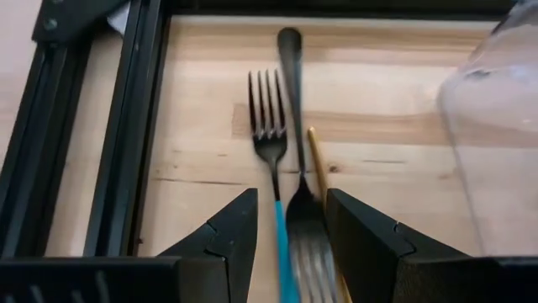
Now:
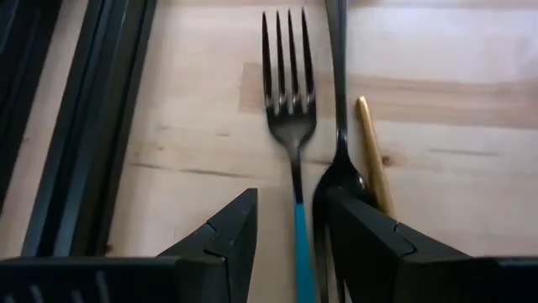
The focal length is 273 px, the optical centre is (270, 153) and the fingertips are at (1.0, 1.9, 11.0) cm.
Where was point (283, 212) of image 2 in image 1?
[267, 215]
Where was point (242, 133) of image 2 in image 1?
[235, 153]
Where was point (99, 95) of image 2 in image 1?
[132, 130]
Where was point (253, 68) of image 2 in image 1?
[240, 107]
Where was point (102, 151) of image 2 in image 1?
[136, 170]
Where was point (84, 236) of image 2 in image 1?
[127, 235]
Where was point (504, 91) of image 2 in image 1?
[408, 120]
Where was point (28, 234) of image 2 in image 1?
[87, 238]
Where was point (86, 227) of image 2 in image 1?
[128, 229]
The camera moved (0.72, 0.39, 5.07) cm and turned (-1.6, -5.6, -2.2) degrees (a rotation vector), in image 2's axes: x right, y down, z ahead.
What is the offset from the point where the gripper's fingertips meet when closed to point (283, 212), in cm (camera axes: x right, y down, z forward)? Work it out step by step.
Same point in image 1: (267, 215)
Lens distortion: small
With the camera's turn undone = (267, 215) rotated by (1.6, 5.6, 2.2) degrees = (291, 208)
Parallax in x = 291 - 283 = 8 px, too small to triangulate
Depth by eye ≈ 11.1 cm
Right of the camera = (x - centre x) · depth / focal length = (283 - 270) · 11.1 / 273 = 0.5 cm
Down from the camera = (y - centre y) · depth / focal length = (212 - 153) · 11.1 / 273 = 2.4 cm
From the fingertips = (right, down, depth) - fingertips = (0.5, 2.4, 11.1) - (1.0, 1.9, 11.0) = (-0.5, 0.5, 0.1) cm
Between the fingers? yes
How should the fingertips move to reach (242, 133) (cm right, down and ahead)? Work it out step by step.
Same point in image 1: (235, 153)
Lens distortion: small
With the camera's turn undone = (235, 153) rotated by (1.6, 5.6, 2.2) degrees = (262, 145)
Parallax in x = 262 - 242 = 20 px
Pixels from centre = 262 - 270 = -8 px
Depth = (focal length · move right - pixels from centre · move ahead) / parallax = (273 · 0.72 - (-8) · 5.07) / 20 = (196.56 - (-40.56)) / 20 = 237.12 / 20 = 11.9 cm
Right of the camera = (x - centre x) · depth / focal length = (242 - 270) · 11.9 / 273 = -1.2 cm
Down from the camera = (y - centre y) · depth / focal length = (133 - 153) · 11.9 / 273 = -0.9 cm
From the fingertips = (right, down, depth) - fingertips = (-1.2, -0.9, 11.9) - (1.0, 1.9, 11.0) = (-2.2, -2.8, 0.9) cm
Between the fingers? no
